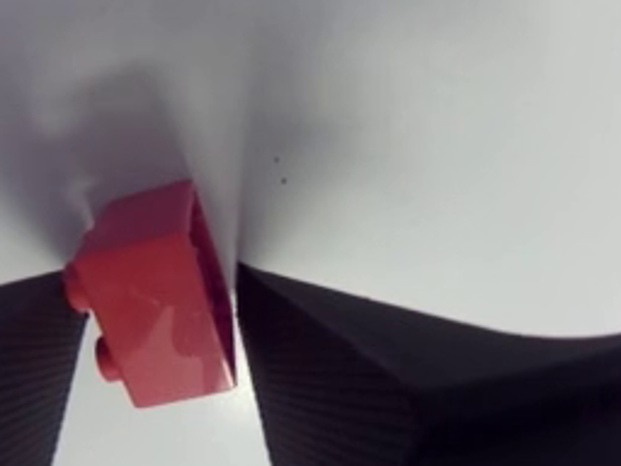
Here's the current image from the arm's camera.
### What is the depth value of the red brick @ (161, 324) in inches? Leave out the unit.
3.4

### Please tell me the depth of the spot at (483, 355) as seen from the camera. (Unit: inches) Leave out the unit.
2.9

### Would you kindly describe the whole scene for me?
A red toy brick with round studs lies on its side between two black, ridged gripper fingers. Behind it is a plain, pale surface with soft shadows and a couple of tiny dark specks. The picture is somewhat blurry.

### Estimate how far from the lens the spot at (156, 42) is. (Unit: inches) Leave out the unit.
3.9

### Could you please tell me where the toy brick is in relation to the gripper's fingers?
Between the two fingers.

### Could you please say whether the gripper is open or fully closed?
It is at least partly open, as its fingers are apart.

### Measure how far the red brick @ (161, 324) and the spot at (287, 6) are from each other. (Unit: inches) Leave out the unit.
2.5

